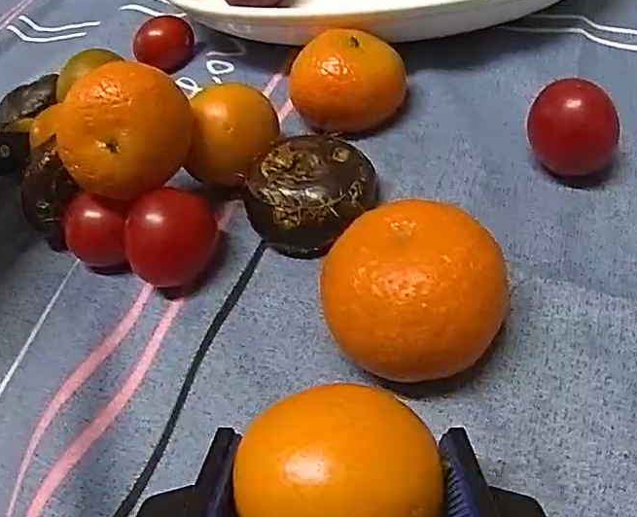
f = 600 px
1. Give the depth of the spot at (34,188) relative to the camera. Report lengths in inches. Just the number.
7.7
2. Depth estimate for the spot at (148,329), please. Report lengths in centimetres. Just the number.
18.1
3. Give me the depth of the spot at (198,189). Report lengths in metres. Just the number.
0.220
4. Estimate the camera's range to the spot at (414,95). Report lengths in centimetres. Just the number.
22.8
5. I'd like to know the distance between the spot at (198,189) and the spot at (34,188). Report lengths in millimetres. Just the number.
61
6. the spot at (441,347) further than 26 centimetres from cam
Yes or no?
no
